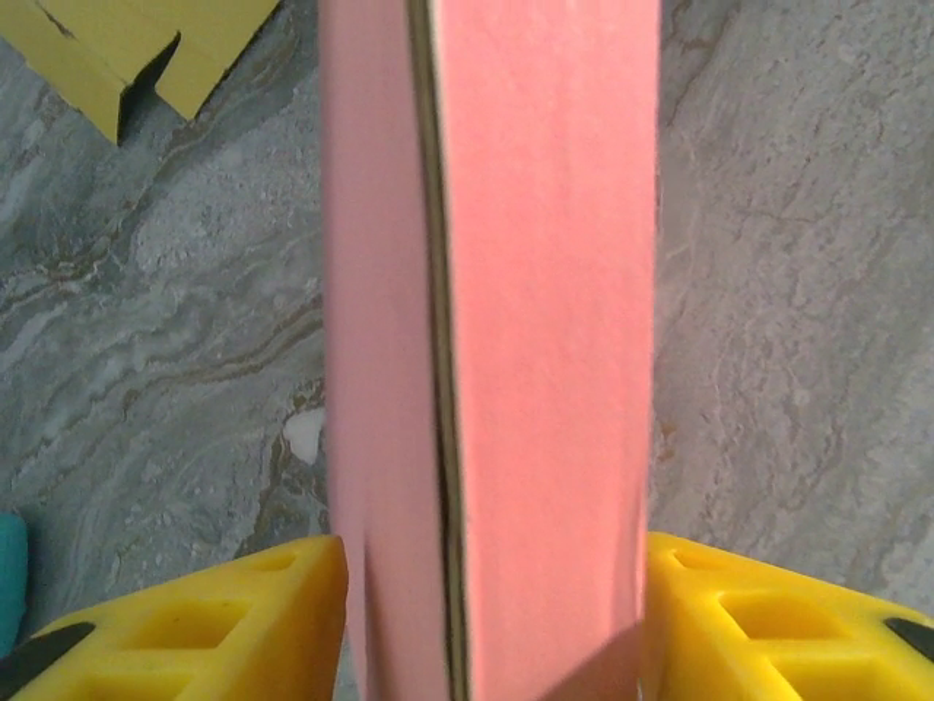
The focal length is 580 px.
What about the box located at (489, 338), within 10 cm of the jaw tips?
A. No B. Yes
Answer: B.
